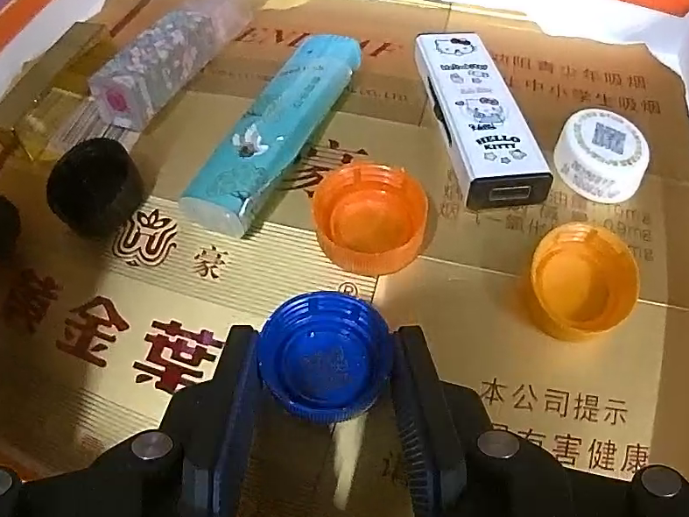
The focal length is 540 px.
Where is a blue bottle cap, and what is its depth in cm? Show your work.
Pixel: (325, 364)
Endpoints: (303, 417), (344, 293)
Size in pixels = √((344 - 303)² + (417 - 293)²) = 131 px
Physical size ≈ 3.0 cm
Distance from the camera = focal length × physical size / size in pixels = 540 × 3.0 / 131 = 12.4 cm
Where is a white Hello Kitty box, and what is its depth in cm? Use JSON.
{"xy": [485, 119], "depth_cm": 15.7}
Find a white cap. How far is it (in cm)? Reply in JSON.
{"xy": [603, 156], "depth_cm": 14.5}
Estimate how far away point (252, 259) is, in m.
0.148
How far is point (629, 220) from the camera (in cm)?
14.7
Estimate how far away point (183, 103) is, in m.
0.188
